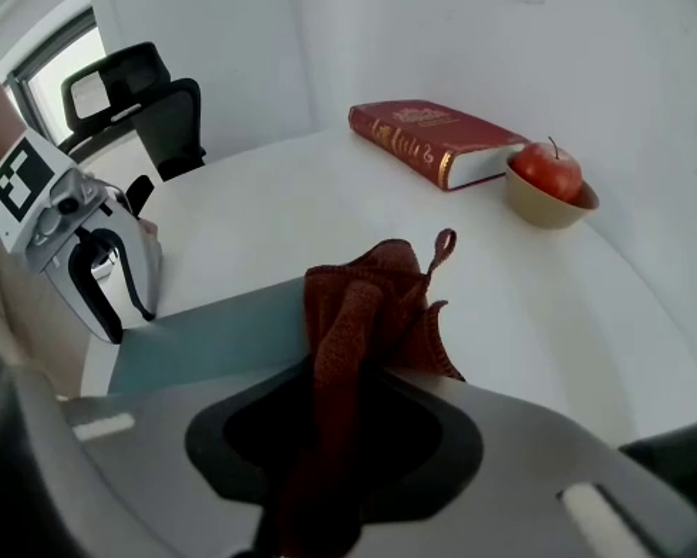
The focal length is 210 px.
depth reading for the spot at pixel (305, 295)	123 millimeters
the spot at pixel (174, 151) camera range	630 millimeters
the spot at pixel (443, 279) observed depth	167 millimeters
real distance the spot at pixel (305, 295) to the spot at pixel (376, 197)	165 millimeters
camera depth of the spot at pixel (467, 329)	142 millimeters
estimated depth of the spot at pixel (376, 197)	237 millimeters
